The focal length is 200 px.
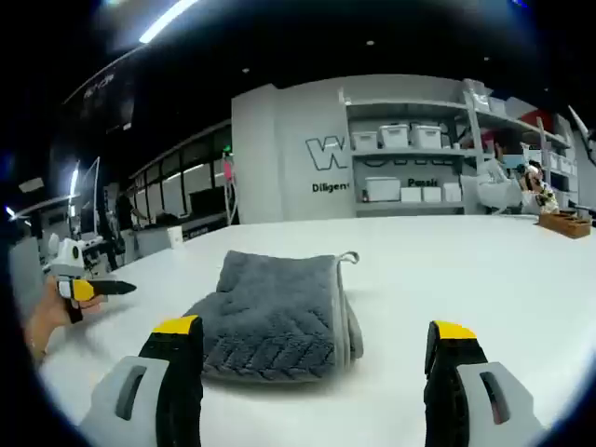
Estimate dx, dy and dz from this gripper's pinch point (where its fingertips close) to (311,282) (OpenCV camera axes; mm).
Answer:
(-6, 0, 79)

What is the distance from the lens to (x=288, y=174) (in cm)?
262.2

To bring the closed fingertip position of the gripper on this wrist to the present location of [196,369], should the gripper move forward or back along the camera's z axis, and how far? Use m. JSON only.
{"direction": "back", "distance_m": 0.061}

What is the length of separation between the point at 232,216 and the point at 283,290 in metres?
2.659

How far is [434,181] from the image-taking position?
2.159 meters

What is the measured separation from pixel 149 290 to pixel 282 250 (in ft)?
1.202

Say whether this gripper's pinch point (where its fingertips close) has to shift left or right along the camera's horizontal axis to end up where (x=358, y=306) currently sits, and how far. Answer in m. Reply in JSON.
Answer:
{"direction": "right", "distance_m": 0.057}

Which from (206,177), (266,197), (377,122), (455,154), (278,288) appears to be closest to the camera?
(278,288)

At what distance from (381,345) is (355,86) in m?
2.982

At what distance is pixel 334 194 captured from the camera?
2555mm

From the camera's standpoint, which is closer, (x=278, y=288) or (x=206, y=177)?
(x=278, y=288)

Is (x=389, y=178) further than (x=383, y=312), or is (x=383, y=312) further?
(x=389, y=178)

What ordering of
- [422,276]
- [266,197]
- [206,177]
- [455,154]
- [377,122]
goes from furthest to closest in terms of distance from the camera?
[206,177] → [266,197] → [377,122] → [455,154] → [422,276]

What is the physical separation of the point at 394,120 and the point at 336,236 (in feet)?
7.441

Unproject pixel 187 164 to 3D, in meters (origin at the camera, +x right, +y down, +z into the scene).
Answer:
(-2.425, -1.359, 3.327)

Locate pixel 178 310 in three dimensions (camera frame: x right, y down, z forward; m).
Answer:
(-0.210, 0.129, 0.254)

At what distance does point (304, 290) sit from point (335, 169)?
8.149 feet

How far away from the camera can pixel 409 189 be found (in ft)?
6.336

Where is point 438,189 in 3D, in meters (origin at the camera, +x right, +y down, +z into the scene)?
(1.498, -0.477, 1.869)

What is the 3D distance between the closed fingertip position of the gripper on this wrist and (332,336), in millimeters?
23

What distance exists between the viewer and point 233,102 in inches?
95.22

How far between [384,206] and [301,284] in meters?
1.964

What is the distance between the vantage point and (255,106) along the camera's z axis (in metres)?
2.382

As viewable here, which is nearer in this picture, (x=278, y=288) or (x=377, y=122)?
(x=278, y=288)

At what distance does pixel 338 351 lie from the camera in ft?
0.402

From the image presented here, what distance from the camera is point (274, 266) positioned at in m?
0.256

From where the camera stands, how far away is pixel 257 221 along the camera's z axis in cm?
271.3
